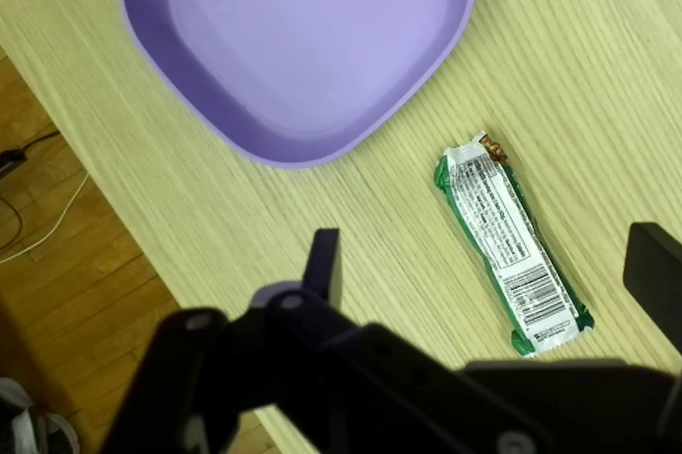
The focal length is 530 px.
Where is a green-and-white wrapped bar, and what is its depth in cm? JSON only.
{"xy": [511, 244], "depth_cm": 30.1}
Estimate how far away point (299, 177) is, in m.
0.341
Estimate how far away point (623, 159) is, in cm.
31.0
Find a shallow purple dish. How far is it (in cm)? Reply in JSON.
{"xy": [313, 25], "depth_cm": 32.3}
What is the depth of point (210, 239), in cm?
35.7
